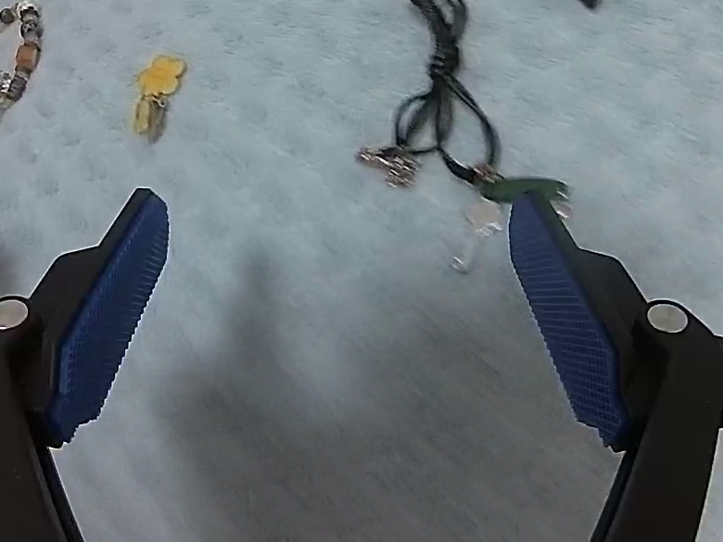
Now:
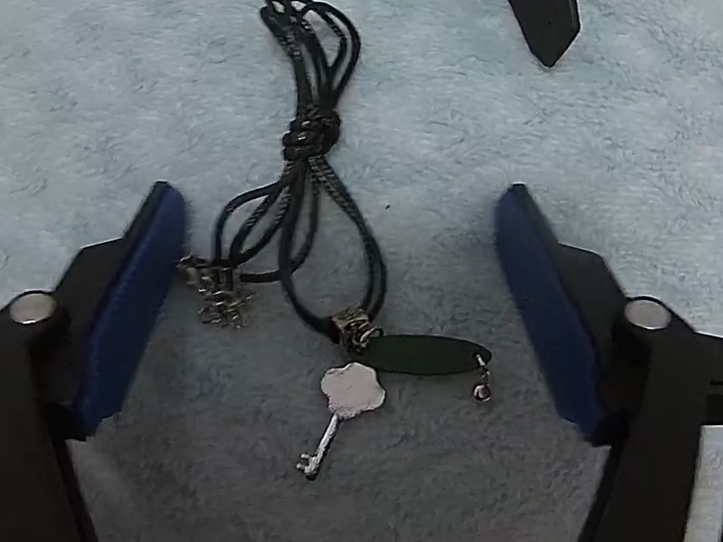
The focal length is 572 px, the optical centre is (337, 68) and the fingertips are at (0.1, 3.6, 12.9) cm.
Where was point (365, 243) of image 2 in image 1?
[484, 125]
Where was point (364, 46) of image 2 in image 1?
[470, 8]
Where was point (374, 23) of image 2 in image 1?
out of view
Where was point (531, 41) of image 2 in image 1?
out of view
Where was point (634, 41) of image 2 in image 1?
out of view
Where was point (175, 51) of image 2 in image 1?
[346, 21]
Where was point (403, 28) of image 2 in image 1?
out of view
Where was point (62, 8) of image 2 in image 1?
[260, 4]
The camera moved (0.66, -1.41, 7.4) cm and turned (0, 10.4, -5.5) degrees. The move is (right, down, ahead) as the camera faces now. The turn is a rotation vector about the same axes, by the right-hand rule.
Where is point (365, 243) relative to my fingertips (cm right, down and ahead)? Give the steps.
In image 1: (484, 125)
Lens distortion: small
Corrected for the turn = (484, 125) rotated by (0, -10.4, 5.5) degrees = (371, 132)
Disparity in y = 132 - 243 = -111 px
Pixels from centre = 132 - 68 = 64 px
Depth = (focal length · move down - pixels from centre · move ahead) / disparity = (572 · (-1.41) - 64 · 7.4) / (-111) = (-806.52 - 473.6) / (-111) = -1280.12 / (-111) = 11.5 cm
Right of the camera = (x - centre x) · depth / focal length = (365 - 337) · 11.5 / 572 = 0.6 cm
Down from the camera = (y - centre y) · depth / focal length = (243 - 68) · 11.5 / 572 = 3.5 cm
Offset = (right, down, depth) - fingertips = (0.6, 3.5, 11.5) - (0.1, 3.6, 12.9) = (0.5, -0.1, -1.4) cm
Would the fingertips close on that exact spot? yes
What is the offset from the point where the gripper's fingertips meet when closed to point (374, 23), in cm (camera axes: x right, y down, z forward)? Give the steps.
In image 1: out of view, so can't triangulate
Estimated depth ≈ 13.9 cm
Right of the camera = (x - centre x) · depth / focal length = (374 - 337) · 13.9 / 572 = 0.9 cm
Down from the camera = (y - centre y) · depth / focal length = (23 - 68) · 13.9 / 572 = -1.1 cm
Offset = (right, down, depth) - fingertips = (0.9, -1.1, 13.9) - (0.1, 3.6, 12.9) = (0.8, -4.7, 1.0) cm
Would the fingertips close on that exact spot? no
